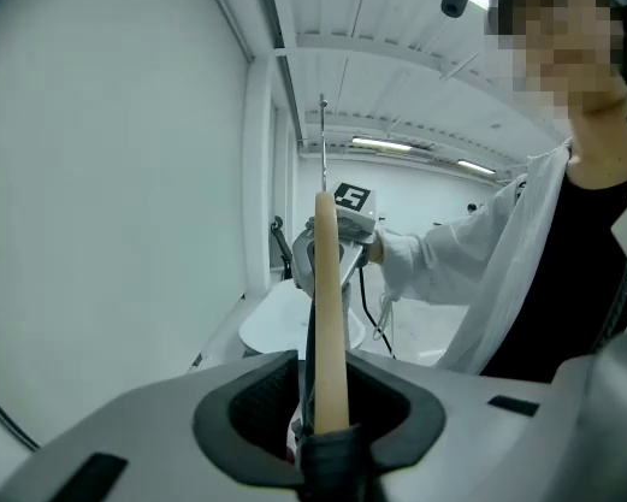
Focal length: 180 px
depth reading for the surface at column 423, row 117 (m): 2.54
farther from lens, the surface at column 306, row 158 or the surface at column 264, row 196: surface at column 306, row 158
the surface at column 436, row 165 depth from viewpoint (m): 4.07
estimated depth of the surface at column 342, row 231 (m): 0.27
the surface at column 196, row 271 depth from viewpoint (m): 0.89
